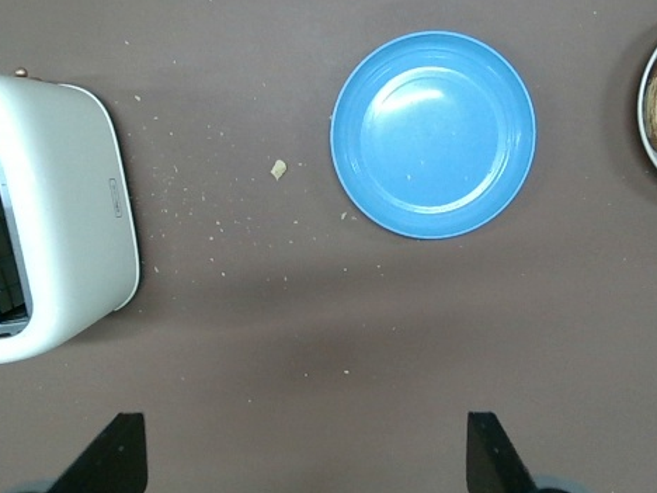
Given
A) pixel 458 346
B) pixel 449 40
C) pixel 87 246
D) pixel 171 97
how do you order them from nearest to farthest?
pixel 87 246 → pixel 449 40 → pixel 171 97 → pixel 458 346

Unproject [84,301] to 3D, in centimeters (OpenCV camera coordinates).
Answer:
(-20.0, 4.5, 45.4)

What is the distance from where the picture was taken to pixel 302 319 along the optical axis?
58.1cm

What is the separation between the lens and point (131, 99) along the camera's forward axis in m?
0.542

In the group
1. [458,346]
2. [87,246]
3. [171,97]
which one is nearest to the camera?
[87,246]

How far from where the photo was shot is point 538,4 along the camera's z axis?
20.33 inches

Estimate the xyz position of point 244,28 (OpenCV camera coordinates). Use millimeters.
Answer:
(-82, -215, 527)

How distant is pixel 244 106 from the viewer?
0.541 metres

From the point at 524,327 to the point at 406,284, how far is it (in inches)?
5.31

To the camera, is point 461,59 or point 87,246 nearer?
point 87,246

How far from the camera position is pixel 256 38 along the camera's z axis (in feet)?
1.735

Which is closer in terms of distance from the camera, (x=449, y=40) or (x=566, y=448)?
(x=449, y=40)

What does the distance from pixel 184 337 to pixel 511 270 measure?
1.156 feet

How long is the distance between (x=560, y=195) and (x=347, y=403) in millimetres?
314

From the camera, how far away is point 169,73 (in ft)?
1.762

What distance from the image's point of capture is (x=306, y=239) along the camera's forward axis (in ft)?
1.853

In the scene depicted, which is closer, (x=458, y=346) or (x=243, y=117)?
(x=243, y=117)

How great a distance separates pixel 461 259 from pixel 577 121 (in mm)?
182

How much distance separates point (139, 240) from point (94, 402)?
187mm

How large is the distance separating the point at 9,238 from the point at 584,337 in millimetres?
559

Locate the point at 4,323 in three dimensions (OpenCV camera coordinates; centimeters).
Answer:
(-24.8, 5.9, 42.4)

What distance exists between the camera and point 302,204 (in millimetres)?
558

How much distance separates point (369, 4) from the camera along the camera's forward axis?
1.707 ft
